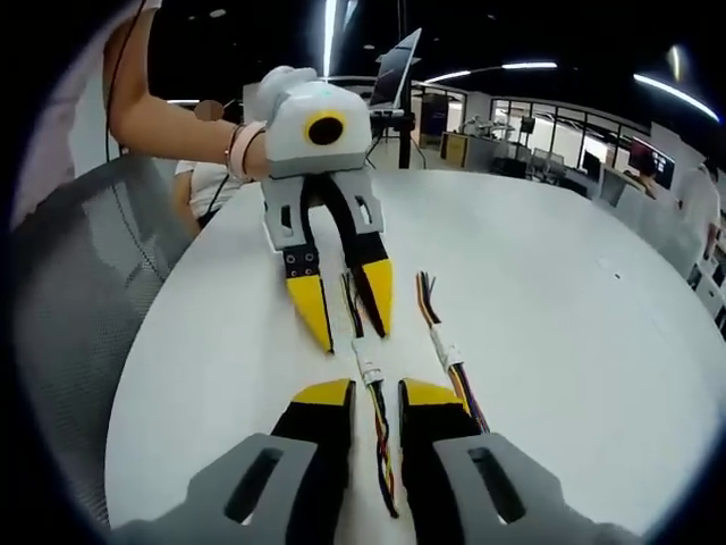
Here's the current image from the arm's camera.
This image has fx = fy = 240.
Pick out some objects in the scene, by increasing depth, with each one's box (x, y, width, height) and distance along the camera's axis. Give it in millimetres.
1. multicolored wire connector: [341, 272, 58, 246], 134 mm
2. multicolored wire connector: [416, 271, 74, 162], 138 mm
3. gray mesh chair: [547, 152, 19, 29], 2950 mm
4. gray mesh chair: [529, 148, 20, 33], 3175 mm

